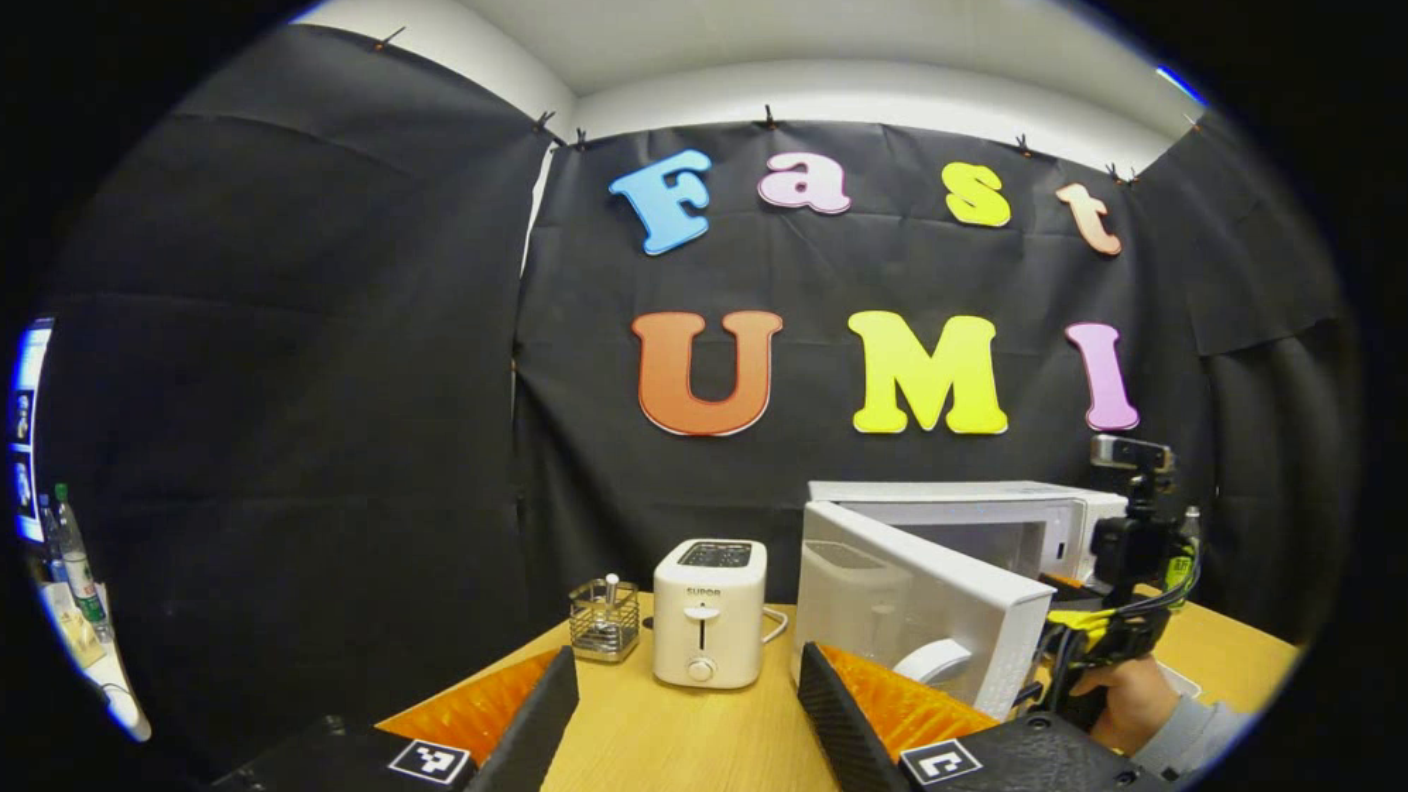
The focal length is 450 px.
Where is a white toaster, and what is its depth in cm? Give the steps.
Position in the image: (715, 568)
Endpoints: (654, 611), (763, 615)
Size in pixels = sqrt((763 - 654)^2 + (615 - 611)^2) = 109 px
Actual size: about 11.4 cm
Depth = focal length * actual size / size in pixels = 450 * 11.4 / 109 = 47.1 cm
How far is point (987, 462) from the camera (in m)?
0.79
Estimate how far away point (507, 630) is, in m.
0.89
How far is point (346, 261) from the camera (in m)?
0.56
